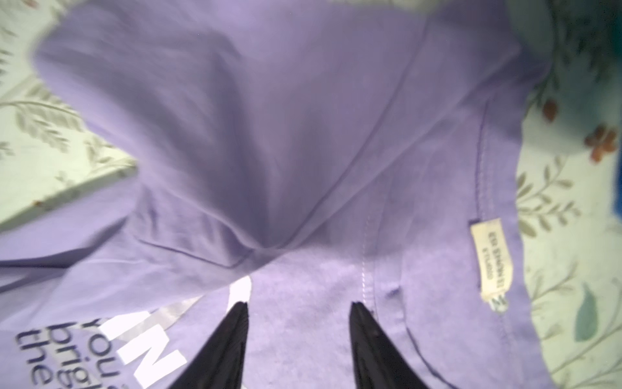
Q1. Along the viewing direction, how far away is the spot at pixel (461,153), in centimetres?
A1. 11.0 cm

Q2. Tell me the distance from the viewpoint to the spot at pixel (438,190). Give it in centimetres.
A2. 11.3 cm

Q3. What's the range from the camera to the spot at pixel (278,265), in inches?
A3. 4.8 in

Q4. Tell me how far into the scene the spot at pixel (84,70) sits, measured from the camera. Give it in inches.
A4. 3.1 in

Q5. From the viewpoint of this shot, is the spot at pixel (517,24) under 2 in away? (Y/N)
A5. N

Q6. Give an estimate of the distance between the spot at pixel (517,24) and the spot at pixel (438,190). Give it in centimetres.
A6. 7.9 cm

